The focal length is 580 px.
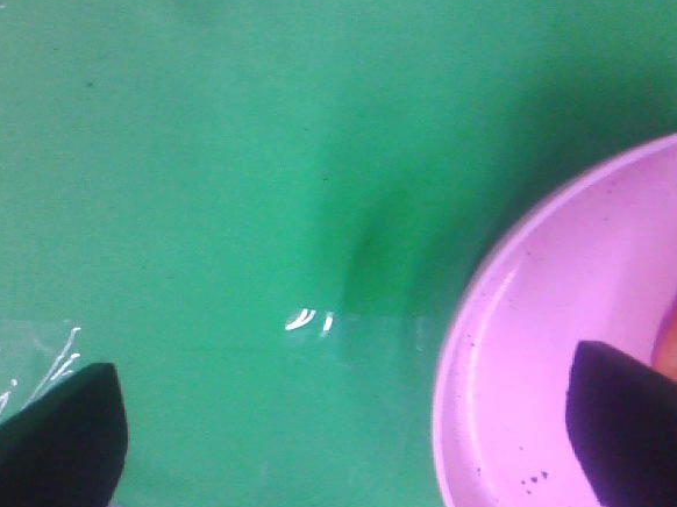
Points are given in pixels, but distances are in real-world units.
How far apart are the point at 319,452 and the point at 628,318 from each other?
0.135 meters

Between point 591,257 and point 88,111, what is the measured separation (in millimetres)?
198

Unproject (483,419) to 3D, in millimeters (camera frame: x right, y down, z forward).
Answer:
(58, 66, 236)

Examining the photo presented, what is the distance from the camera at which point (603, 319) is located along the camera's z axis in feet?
0.742

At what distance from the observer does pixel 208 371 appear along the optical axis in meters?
0.244

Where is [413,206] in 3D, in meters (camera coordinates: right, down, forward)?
(0.029, -0.018, 0.222)

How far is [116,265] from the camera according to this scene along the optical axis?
23.5cm

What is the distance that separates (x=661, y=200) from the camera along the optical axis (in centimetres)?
21.5

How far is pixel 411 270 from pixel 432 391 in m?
0.051

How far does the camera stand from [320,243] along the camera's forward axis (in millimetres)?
228

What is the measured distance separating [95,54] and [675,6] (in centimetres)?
20.6

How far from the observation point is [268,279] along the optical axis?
23.3 cm

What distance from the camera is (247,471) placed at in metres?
0.254

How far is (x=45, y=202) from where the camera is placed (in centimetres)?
23.0

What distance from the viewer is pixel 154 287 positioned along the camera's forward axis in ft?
0.777

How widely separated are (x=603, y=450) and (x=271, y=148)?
155 millimetres

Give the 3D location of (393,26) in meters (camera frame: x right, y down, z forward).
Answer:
(0.020, -0.081, 0.207)

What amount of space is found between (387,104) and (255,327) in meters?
0.103
